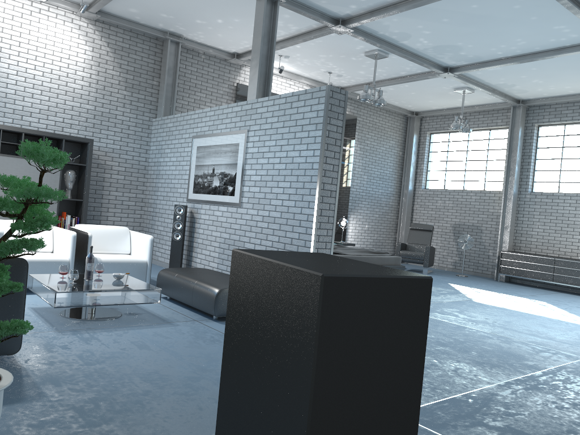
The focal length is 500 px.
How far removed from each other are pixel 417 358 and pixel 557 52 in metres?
8.67

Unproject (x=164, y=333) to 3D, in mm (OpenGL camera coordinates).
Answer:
(-1035, -961, -4145)

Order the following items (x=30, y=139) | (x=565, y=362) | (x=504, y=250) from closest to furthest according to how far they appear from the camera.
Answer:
(x=565, y=362)
(x=30, y=139)
(x=504, y=250)

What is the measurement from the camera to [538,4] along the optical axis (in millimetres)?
6361

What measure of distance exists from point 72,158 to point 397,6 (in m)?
5.22

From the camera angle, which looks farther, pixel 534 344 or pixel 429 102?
pixel 429 102

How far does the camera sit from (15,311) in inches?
123

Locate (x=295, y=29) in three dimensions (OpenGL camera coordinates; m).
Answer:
(0.10, 3.00, -8.03)

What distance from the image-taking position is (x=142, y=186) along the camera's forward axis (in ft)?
29.1

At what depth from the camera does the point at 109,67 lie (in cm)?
836

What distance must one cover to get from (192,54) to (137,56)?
1073 millimetres

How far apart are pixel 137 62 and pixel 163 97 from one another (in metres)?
0.75

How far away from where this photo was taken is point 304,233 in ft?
18.3

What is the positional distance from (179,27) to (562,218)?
8405 mm

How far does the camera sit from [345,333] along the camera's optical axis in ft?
1.76

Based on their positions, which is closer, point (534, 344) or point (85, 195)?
point (534, 344)

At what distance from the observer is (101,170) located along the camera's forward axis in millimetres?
8395

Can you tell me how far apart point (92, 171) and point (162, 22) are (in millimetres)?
2723

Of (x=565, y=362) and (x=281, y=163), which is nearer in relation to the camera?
(x=565, y=362)

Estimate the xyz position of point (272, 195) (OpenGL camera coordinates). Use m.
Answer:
(-0.22, 0.26, -6.07)

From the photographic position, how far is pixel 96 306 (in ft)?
15.1

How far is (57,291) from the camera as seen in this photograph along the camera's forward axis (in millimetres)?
3959

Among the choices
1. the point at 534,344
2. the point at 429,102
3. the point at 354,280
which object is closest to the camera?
the point at 354,280
